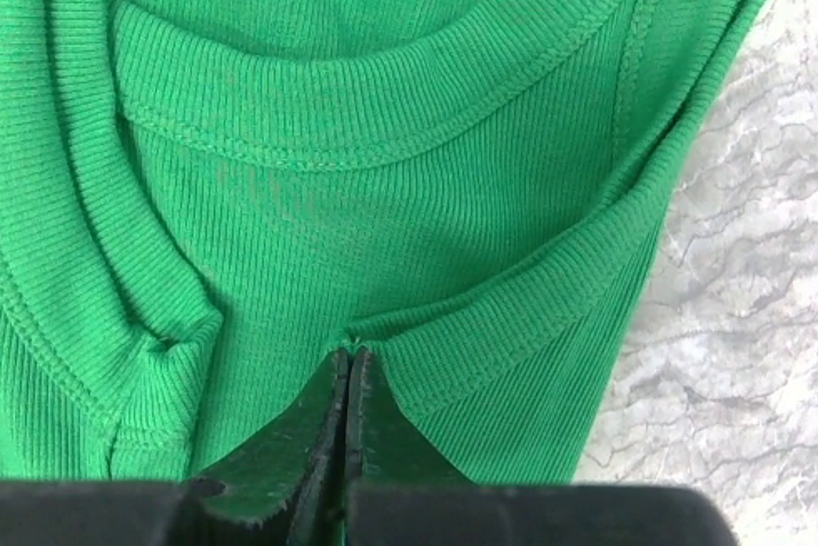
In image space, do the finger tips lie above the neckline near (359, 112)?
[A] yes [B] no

[B]

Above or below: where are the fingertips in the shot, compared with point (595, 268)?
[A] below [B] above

[A]

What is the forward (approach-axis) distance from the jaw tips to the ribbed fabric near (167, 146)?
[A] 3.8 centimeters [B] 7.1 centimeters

[A]

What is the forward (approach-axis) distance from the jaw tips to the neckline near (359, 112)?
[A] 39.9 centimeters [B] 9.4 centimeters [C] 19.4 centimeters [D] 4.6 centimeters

[D]

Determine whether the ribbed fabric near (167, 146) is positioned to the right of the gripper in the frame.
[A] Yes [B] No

[B]

